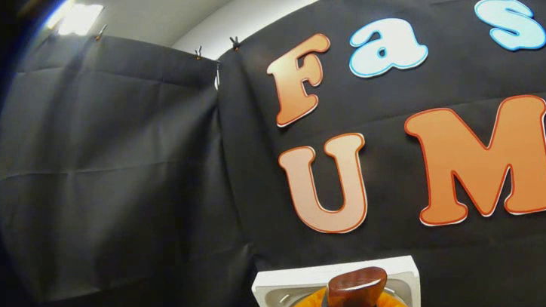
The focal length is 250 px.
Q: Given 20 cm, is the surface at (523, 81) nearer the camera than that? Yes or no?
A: No
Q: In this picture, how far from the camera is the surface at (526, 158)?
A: 29.9 cm
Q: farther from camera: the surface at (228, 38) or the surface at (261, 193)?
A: The surface at (228, 38)
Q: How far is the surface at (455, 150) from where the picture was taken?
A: 42.2 cm
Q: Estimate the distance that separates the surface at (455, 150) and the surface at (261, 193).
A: 64.8 cm
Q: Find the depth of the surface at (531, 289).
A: 22.2 cm
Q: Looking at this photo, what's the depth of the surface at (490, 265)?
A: 32.3 cm
